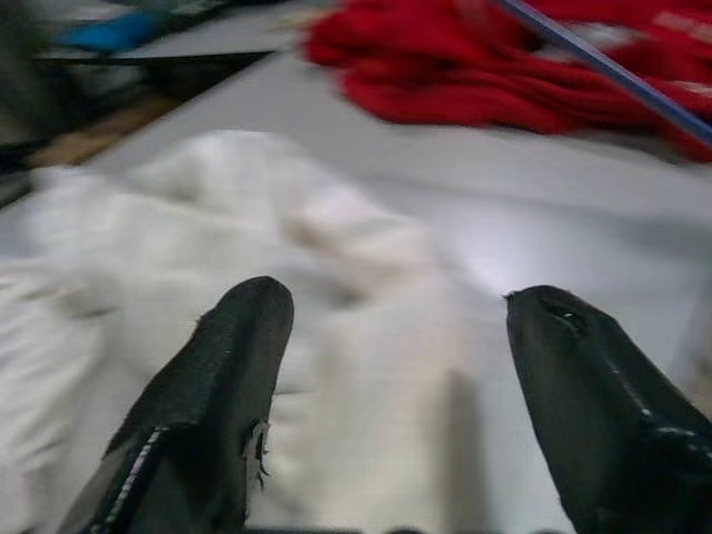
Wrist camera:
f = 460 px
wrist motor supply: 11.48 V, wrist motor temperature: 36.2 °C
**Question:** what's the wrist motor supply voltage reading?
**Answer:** the wrist motor supply reads 11.48 V.

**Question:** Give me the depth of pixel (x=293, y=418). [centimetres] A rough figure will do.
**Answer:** 15 cm

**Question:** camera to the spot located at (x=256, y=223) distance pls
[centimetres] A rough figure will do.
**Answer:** 19 cm

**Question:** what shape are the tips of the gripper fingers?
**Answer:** they narrow toward blunt, rounded ends.

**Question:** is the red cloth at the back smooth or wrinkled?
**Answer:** wrinkled and bunched up

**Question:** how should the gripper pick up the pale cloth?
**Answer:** pinch a raised fold and lift gently

